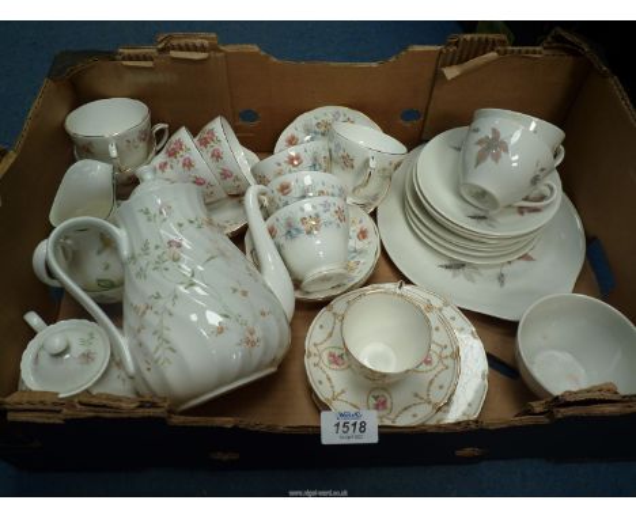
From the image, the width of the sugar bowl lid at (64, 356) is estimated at eight centimetres.
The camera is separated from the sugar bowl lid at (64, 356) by sixty-eight centimetres.
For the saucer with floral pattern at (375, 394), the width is fifteen centimetres.
